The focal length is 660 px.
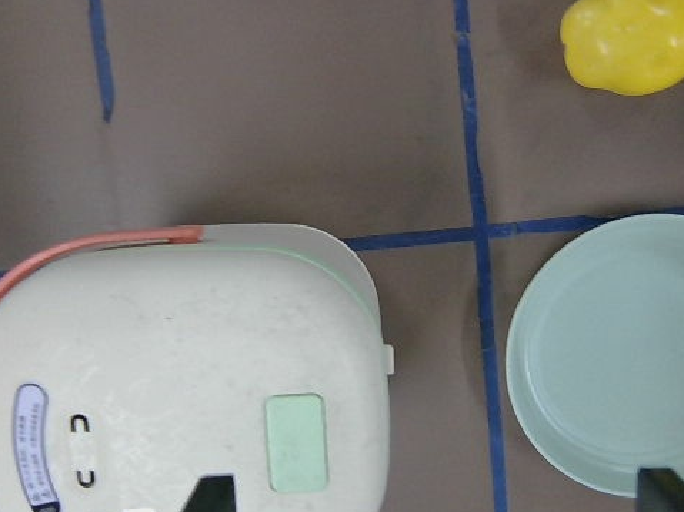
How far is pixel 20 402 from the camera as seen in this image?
298 millimetres

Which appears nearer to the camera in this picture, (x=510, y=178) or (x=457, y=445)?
(x=510, y=178)

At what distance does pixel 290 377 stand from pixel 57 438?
0.106 meters

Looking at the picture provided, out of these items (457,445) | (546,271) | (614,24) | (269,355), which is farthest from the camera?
(457,445)

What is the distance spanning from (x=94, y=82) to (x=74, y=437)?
0.855ft

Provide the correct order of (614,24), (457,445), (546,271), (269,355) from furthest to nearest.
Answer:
1. (457,445)
2. (546,271)
3. (614,24)
4. (269,355)

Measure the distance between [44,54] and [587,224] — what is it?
15.38 inches

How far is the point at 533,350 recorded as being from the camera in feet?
1.495

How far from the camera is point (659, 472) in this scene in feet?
0.455

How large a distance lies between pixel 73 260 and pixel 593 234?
12.51 inches

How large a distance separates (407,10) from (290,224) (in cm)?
16.4

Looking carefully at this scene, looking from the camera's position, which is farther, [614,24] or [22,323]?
[614,24]

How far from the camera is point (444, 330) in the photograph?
0.472 meters

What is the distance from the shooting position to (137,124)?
46.3cm

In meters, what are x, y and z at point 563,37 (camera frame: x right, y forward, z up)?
(0.140, 0.407, 0.139)

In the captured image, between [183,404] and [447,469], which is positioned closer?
[183,404]

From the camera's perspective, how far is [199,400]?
293 mm

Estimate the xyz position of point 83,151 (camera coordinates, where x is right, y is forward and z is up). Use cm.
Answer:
(-17.8, 46.8, 7.2)

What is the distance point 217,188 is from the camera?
0.466 metres

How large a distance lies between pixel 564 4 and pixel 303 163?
8.11 inches

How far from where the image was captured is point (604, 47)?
39.0 centimetres

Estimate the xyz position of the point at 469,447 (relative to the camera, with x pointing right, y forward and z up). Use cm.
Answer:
(9.4, 48.5, -14.1)

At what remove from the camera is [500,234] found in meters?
0.457
